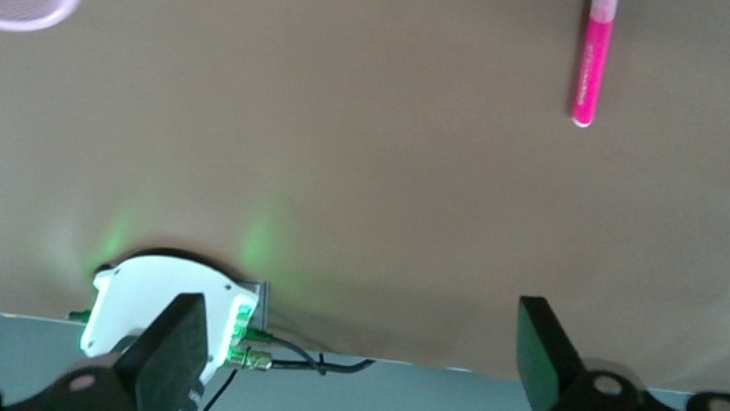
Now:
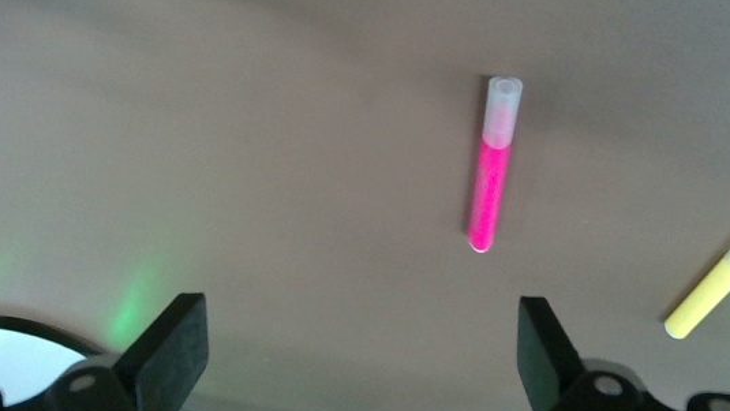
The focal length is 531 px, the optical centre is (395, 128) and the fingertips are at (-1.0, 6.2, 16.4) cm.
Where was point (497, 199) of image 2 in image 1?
[601, 71]
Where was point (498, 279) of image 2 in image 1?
[596, 155]
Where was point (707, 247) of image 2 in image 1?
out of view
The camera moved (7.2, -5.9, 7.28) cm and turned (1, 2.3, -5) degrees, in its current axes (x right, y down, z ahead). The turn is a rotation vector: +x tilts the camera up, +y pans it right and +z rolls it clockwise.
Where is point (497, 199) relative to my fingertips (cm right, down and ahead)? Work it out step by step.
In image 1: (601, 71)
Lens distortion: small
Corrected for the turn = (601, 71) rotated by (-1, -2.3, 5) degrees = (580, 98)
Parallax in y = 98 - 199 = -101 px
Pixels from centre = 98 - 128 = -30 px
Depth = (focal length · move down - pixels from centre · move ahead) / parallax = (531 · (-5.9) - (-30) · 7.28) / (-101) = (-3132.9 - (-218.4)) / (-101) = -2914.5 / (-101) = 28.9 cm
Right of the camera = (x - centre x) · depth / focal length = (497 - 395) · 28.9 / 531 = 5.6 cm
Down from the camera = (y - centre y) · depth / focal length = (199 - 128) · 28.9 / 531 = 3.9 cm
From the fingertips = (right, down, depth) - fingertips = (5.6, 3.9, 28.9) - (-1.0, 6.2, 16.4) = (6.6, -2.3, 12.5) cm
If I closed now, would that point be between the fingertips? no
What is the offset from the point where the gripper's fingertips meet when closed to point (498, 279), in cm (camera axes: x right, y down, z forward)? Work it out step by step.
In image 1: (596, 155)
Lens distortion: small
Corrected for the turn = (596, 155) rotated by (-1, -2.3, 5) degrees = (569, 180)
Parallax in y = 180 - 279 = -99 px
Pixels from centre = 180 - 128 = 52 px
Depth = (focal length · move down - pixels from centre · move ahead) / parallax = (531 · (-5.9) - 52 · 7.28) / (-99) = (-3132.9 - 378.56) / (-99) = -3511.46 / (-99) = 35.5 cm
Right of the camera = (x - centre x) · depth / focal length = (498 - 395) · 35.5 / 531 = 6.9 cm
Down from the camera = (y - centre y) · depth / focal length = (279 - 128) · 35.5 / 531 = 10.1 cm
From the fingertips = (right, down, depth) - fingertips = (6.9, 10.1, 35.5) - (-1.0, 6.2, 16.4) = (7.9, 3.9, 19.1) cm
If I closed now, would that point be between the fingertips? no
